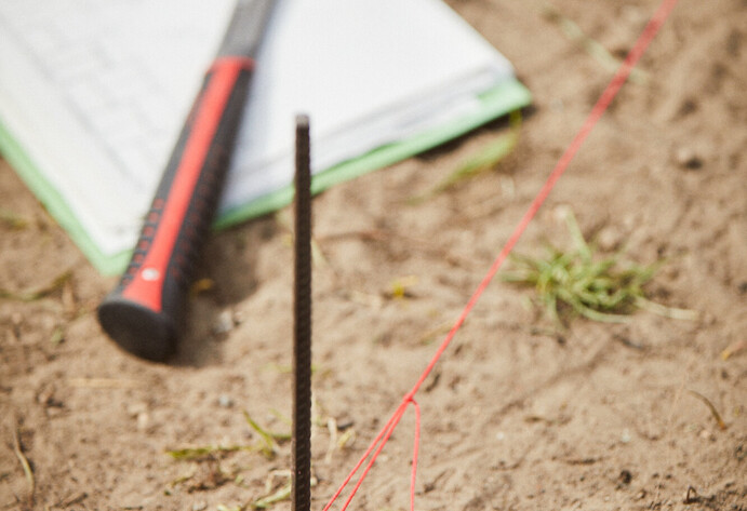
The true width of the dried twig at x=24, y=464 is 0.3 cm.
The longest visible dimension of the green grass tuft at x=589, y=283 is 8.9 cm.
